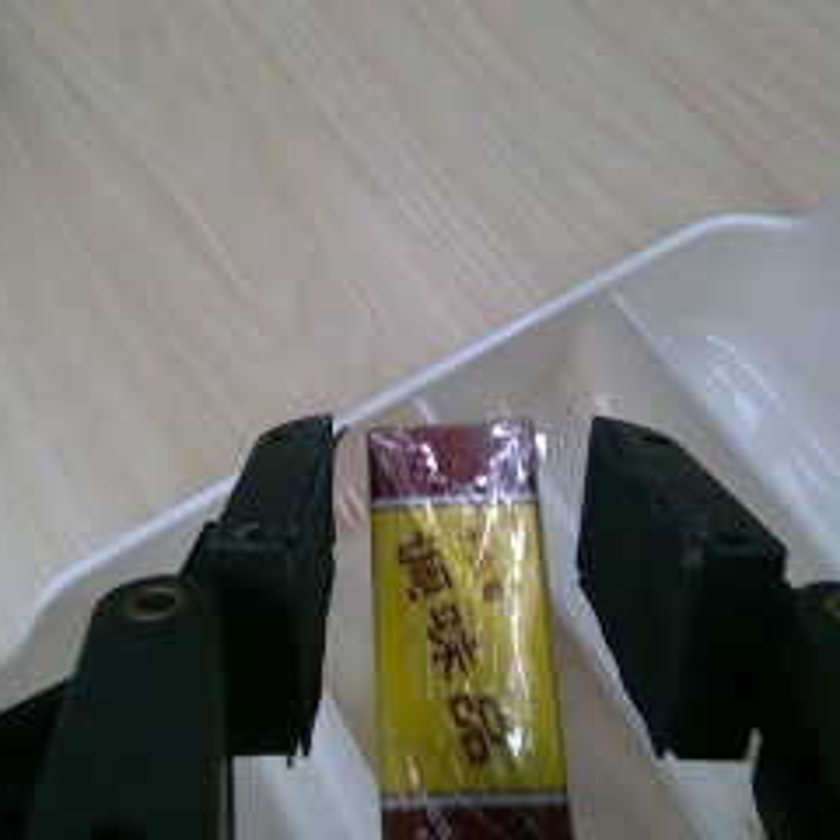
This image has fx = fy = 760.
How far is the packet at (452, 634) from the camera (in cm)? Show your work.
Actual size ≈ 1.8 cm
Opposite edges: (375, 639), (546, 629)
Size in pixels = √((546 - 375)² + (639 - 629)²) = 171 px
Depth = focal length × actual size / size in pixels = 760 × 1.8 / 171 = 8.0 cm
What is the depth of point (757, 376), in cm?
23.2
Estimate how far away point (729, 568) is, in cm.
6.8
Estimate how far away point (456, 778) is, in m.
0.074
